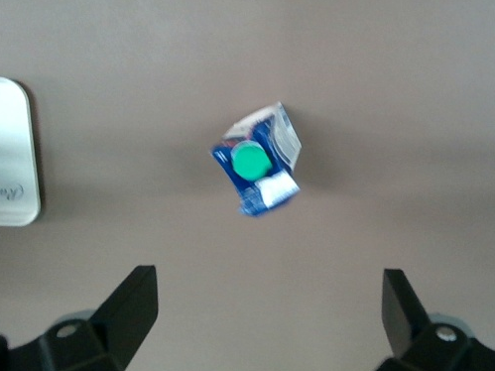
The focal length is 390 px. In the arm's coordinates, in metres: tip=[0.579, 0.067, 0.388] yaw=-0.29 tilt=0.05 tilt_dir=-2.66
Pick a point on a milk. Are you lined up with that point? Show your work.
Milk: pixel (262, 161)
Spot straight below the gripper: (299, 140)
Gap right in the picture: about -0.032 m
Gap up in the picture: about 0.005 m (measured in the arm's xy plane; from this camera angle, the point appears below the landing spot)
Picture right, in the arm's axes = (cos(yaw), sin(yaw)) = (cos(-0.29), sin(-0.29)) = (0.958, -0.286)
Picture up, in the arm's axes = (-sin(yaw), cos(yaw)) = (0.286, 0.958)
Move = gap right * picture right + gap up * picture up = -0.032 * (0.958, -0.286) + 0.005 * (0.286, 0.958) = (-0.029, 0.014) m
Target = tip + move = (0.579, 0.067) + (-0.029, 0.014) = (0.550, 0.081) m
Length of the move = sqrt((-0.029)^2 + 0.014^2) = 0.032 m
Lined up (within 0.02 m)? 0.032 >= 0.02, so no
